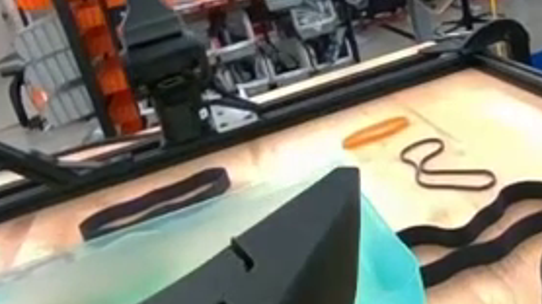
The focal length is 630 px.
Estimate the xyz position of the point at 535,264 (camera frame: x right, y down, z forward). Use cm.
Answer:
(16.7, 7.2, 38.5)

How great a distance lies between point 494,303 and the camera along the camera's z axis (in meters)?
0.37

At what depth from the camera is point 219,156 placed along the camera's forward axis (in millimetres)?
746

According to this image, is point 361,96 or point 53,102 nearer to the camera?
point 361,96

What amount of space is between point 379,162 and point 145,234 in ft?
0.77

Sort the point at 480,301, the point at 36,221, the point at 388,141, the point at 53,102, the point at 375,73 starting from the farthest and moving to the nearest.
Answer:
the point at 53,102, the point at 375,73, the point at 36,221, the point at 388,141, the point at 480,301

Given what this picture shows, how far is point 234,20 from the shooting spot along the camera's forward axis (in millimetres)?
2432

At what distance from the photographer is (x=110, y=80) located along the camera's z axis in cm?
271.1

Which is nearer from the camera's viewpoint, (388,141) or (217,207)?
(217,207)

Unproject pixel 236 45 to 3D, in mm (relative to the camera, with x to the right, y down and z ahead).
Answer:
(-122, -406, 2437)

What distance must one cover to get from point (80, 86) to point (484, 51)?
7.681 ft

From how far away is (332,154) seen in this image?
2.140 ft

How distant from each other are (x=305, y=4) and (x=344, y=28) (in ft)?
0.60

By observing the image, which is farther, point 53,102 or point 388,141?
point 53,102

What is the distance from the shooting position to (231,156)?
73.4cm

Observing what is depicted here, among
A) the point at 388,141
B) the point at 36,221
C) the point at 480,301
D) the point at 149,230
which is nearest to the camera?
the point at 480,301

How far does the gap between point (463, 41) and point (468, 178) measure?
0.33 meters

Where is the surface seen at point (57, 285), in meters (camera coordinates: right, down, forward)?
(-0.138, 0.087, 0.468)

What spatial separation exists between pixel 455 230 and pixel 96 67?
2438mm

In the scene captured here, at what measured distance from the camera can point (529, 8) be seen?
3980 millimetres

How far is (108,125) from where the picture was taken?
2790 millimetres

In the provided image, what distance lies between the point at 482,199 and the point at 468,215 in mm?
24

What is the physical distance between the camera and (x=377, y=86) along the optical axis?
77.6cm
